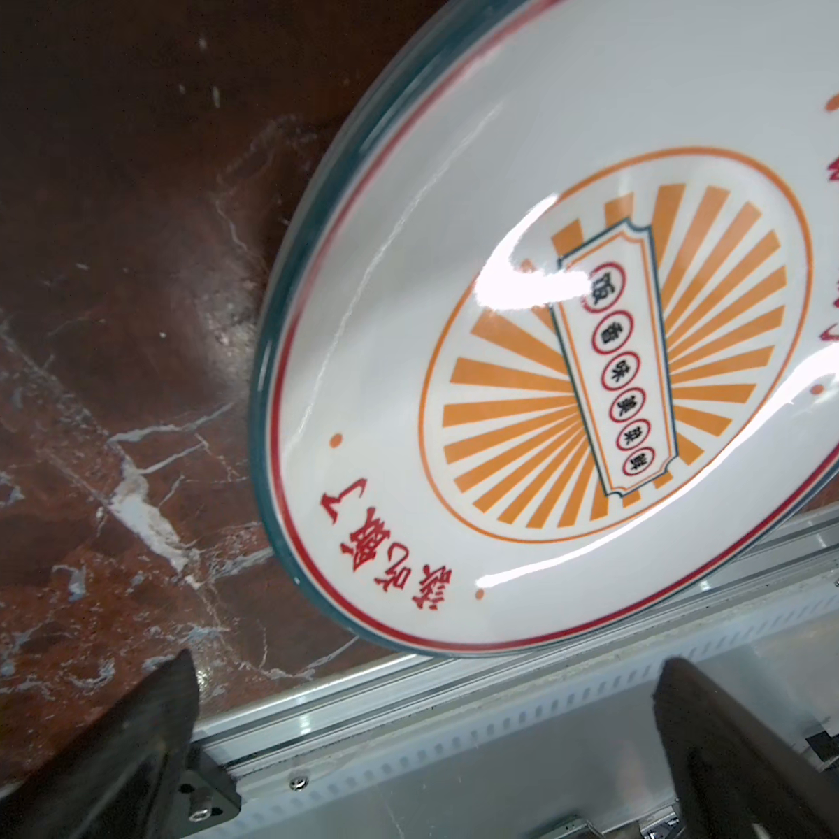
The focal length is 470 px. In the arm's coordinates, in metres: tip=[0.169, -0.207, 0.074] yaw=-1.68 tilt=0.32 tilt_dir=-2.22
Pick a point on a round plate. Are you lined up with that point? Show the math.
Round plate: pixel (639, 231)
Going straight down, the gripper lands at: (373, 512)
Offset right in the picture ≈ 0.069 m
Offset up in the picture ≈ 0.064 m
Picture right, in the arm's axes = (cos(yaw), sin(yaw)) = (cos(-1.68), sin(-1.68)) = (-0.109, -0.994)
Picture up, in the arm's axes = (-sin(yaw), cos(yaw)) = (0.994, -0.109)
Move = offset right × picture right + offset up × picture up = 0.069 × (-0.109, -0.994) + 0.064 × (0.994, -0.109) = (0.056, -0.076) m
Target = tip + move = (0.169, -0.207) + (0.056, -0.076) = (0.225, -0.283) m
Distance to move = √(0.056² + (-0.076)²) = 0.094 m
Lined up (within 0.02 m)? 0.094 ≥ 0.02, so no
